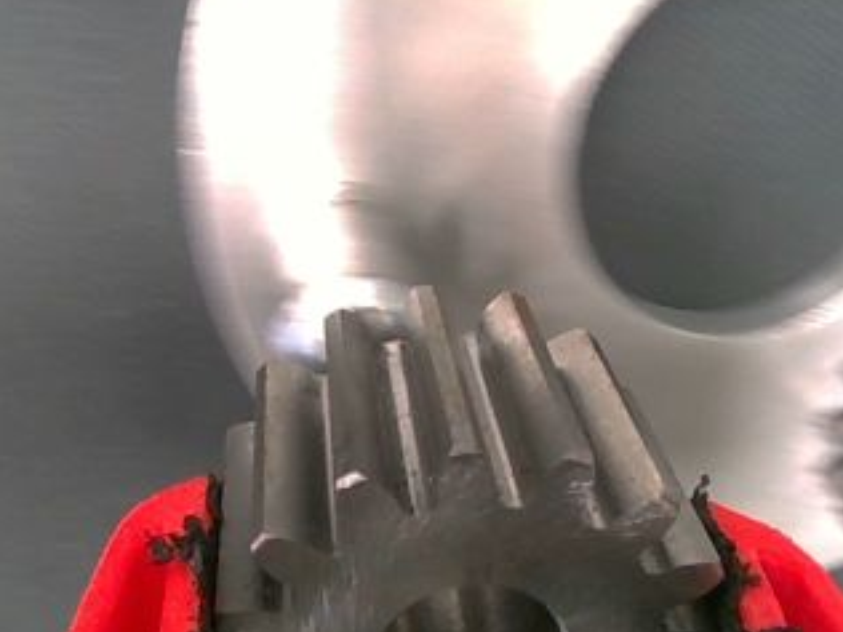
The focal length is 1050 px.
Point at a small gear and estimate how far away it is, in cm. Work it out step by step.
Location: (468, 556)
Opposite edges: (216, 623), (677, 480)
Apparent size = √((677 − 216)² + (623 − 480)²) = 483 px
Physical size ≈ 3.7 cm
Distance = focal length × physical size / apparent size = 1050 × 3.7 / 483 = 8.0 cm
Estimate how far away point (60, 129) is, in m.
0.127
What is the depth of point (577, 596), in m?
0.081
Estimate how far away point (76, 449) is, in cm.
14.6
